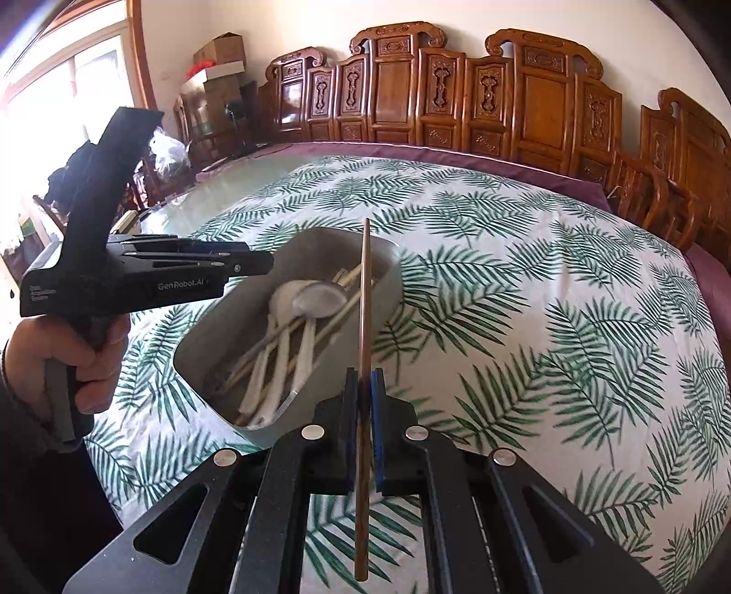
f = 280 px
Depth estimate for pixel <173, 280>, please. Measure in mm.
113 millimetres
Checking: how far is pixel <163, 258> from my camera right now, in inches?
5.0 inches
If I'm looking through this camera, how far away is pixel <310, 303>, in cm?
25.5 centimetres
